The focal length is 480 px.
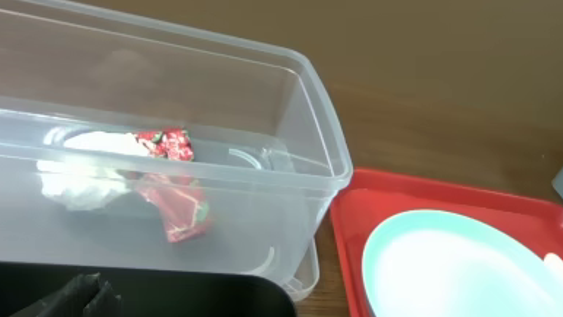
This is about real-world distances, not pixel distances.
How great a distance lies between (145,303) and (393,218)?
0.206 metres

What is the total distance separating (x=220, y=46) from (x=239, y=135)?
0.288 feet

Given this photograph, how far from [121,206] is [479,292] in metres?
0.270

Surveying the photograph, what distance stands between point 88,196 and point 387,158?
0.331 metres

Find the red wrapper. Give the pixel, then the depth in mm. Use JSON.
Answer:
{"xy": [171, 197], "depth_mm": 253}

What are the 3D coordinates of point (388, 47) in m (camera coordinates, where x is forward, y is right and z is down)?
(0.606, 0.142, -0.146)

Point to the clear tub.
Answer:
(315, 119)

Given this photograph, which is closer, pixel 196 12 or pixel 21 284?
pixel 21 284

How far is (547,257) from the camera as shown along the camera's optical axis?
1.336 feet

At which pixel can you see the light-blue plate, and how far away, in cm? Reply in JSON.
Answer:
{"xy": [477, 298], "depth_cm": 35.3}

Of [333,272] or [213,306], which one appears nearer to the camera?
[213,306]

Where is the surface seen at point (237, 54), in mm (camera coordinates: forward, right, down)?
(394, -35, -85)

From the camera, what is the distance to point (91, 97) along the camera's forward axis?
0.407 metres

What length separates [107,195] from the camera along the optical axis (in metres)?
0.247

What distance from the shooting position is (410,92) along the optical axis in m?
0.648

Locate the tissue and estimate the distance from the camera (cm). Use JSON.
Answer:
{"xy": [76, 178], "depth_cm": 23.9}

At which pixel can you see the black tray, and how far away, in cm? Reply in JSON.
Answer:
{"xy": [171, 298], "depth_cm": 26.9}

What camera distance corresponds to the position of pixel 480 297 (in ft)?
1.166

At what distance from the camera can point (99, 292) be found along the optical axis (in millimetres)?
96

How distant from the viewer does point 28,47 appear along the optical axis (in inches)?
14.80

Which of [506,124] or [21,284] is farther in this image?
[506,124]

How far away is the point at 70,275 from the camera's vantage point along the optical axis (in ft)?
0.823
